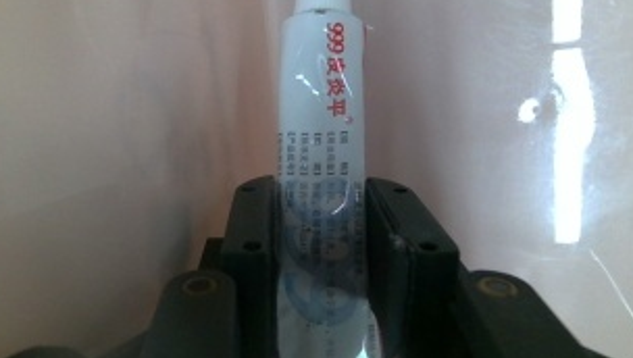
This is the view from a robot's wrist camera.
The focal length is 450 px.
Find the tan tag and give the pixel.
There isn't a tan tag in this view.

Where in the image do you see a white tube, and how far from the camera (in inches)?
(321, 134), 3.6 inches

